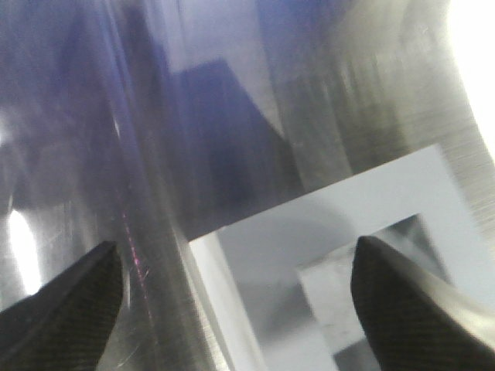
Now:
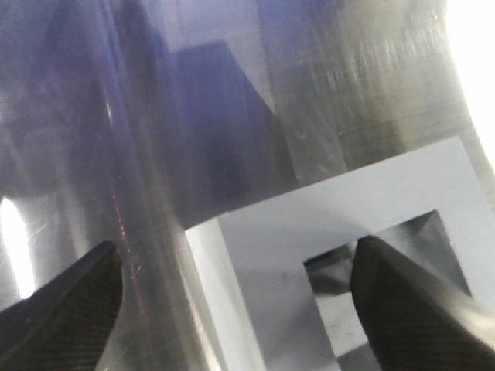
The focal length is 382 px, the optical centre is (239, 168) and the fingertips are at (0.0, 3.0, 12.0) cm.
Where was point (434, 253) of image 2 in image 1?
[419, 250]
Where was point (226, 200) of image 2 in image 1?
[229, 206]
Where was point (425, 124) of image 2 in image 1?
[417, 131]
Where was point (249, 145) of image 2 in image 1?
[250, 154]
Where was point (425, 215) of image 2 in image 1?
[408, 219]
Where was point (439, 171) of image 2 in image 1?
[422, 174]
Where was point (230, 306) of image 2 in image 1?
[233, 309]
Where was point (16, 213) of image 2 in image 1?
[35, 221]
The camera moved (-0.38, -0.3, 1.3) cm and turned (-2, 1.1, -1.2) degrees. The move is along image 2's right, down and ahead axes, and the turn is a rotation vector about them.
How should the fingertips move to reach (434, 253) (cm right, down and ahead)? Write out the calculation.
Same point in image 1: (419, 250)
Lens distortion: small
With the camera's turn undone = (419, 250) rotated by (2, -1.1, 1.2) degrees = (407, 239)
Disparity in x = 407 - 434 = -27 px
Pixels from centre = 407 - 239 = 168 px
Depth = (focal length * move right - pixels from centre * move ahead) / disparity = (382 * (-0.38) - 168 * 1.3) / (-27) = (-145.16 - 218.4) / (-27) = -363.56 / (-27) = 13.5 cm
Right of the camera = (x - centre x) * depth / focal length = (434 - 239) * 13.5 / 382 = 6.9 cm
Down from the camera = (y - centre y) * depth / focal length = (253 - 168) * 13.5 / 382 = 3.0 cm
From the fingertips = (right, down, depth) - fingertips = (6.9, 3.0, 13.5) - (0.0, 3.0, 12.0) = (6.9, 0.0, 1.5) cm
Between the fingers? no
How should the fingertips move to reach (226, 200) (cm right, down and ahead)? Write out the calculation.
Same point in image 1: (229, 206)
Lens distortion: small
With the camera's turn undone = (229, 206) rotated by (2, -1.1, 1.2) degrees = (221, 192)
Disparity in y = 192 - 200 = -8 px, too small to triangulate
Estimated depth: about 19.5 cm
Right of the camera = (x - centre x) * depth / focal length = (226 - 239) * 19.5 / 382 = -0.7 cm
Down from the camera = (y - centre y) * depth / focal length = (200 - 168) * 19.5 / 382 = 1.6 cm
From the fingertips = (right, down, depth) - fingertips = (-0.7, 1.6, 19.5) - (0.0, 3.0, 12.0) = (-0.7, -1.4, 7.5) cm
Between the fingers? no
